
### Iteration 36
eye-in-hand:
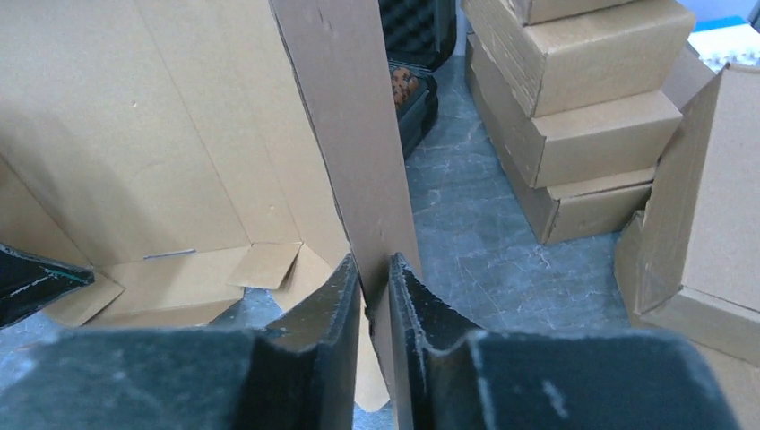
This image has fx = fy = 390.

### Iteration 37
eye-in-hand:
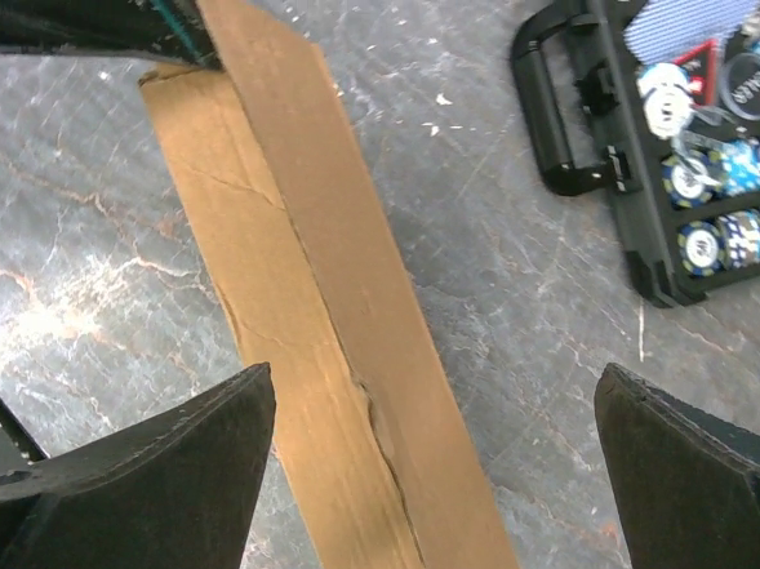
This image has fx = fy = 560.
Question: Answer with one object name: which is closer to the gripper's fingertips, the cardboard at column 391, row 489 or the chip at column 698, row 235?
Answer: the cardboard

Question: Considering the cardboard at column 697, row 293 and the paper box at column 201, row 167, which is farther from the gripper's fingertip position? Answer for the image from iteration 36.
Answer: the paper box

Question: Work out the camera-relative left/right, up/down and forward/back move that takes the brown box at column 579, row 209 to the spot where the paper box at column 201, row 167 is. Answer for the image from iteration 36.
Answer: left 30.1 cm, up 3.5 cm, forward 2.3 cm

